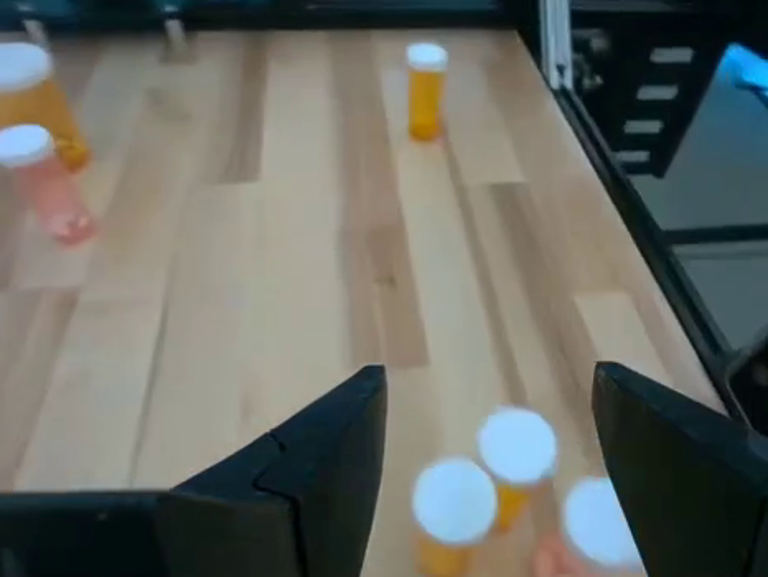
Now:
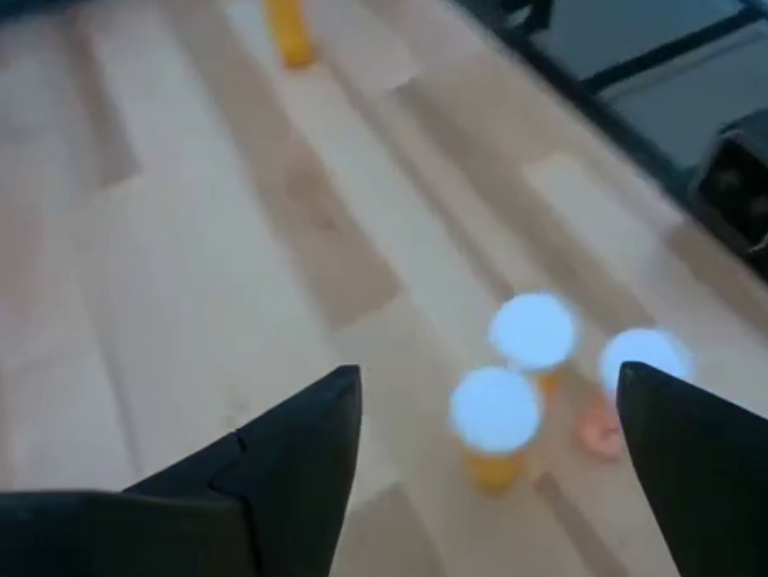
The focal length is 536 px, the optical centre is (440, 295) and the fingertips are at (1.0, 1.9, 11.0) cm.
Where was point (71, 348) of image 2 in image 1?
[140, 302]
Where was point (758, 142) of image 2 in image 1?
out of view
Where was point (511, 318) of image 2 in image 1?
[501, 427]
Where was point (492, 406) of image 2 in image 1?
[451, 496]
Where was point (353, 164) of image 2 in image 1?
[431, 236]
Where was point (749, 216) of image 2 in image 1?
out of view
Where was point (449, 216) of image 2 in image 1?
[495, 312]
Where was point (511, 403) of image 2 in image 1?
[473, 499]
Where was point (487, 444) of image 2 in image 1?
[434, 529]
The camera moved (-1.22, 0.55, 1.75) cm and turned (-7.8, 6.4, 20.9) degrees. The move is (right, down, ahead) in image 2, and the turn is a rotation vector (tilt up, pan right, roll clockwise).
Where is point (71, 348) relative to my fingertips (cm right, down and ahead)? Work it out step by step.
Match in image 1: (140, 302)
Lens distortion: small
Corrected for the turn = (140, 302) rotated by (7.8, -6.4, -20.9) degrees = (70, 354)
Disparity in y = 354 - 348 = 6 px, too small to triangulate
Estimated depth ≈ 24.3 cm
Right of the camera ≈ -17.0 cm
Down from the camera ≈ 2.5 cm
Offset = (right, down, depth) - fingertips = (-17.0, 2.5, 24.3) - (1.0, 1.9, 11.0) = (-18.0, 0.6, 13.3) cm
If I closed now, would that point be between the fingertips? no
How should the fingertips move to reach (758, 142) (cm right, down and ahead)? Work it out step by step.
Match in image 1: out of view, so can't triangulate
Estimated depth ≈ 21.5 cm
Right of the camera ≈ 12.9 cm
Down from the camera ≈ -6.2 cm
Offset = (right, down, depth) - fingertips = (12.9, -6.2, 21.5) - (1.0, 1.9, 11.0) = (11.9, -8.1, 10.5) cm
If I closed now, would that point be between the fingertips? no
